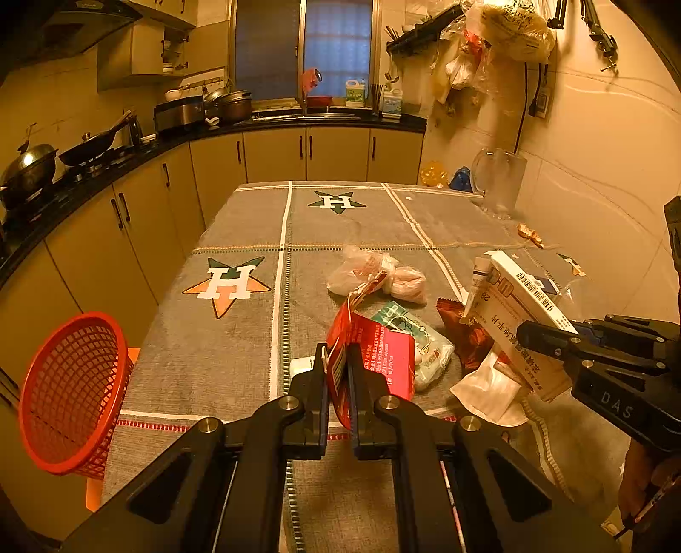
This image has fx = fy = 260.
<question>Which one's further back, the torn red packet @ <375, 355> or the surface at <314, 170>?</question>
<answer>surface at <314, 170></answer>
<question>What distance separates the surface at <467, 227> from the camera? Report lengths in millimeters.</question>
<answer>431</answer>
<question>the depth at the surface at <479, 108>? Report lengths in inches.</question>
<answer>30</answer>
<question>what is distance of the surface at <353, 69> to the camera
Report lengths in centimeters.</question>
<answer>154</answer>
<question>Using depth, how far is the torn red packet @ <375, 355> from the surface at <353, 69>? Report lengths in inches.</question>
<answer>87</answer>
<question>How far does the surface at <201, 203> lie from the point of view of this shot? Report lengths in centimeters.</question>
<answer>150</answer>
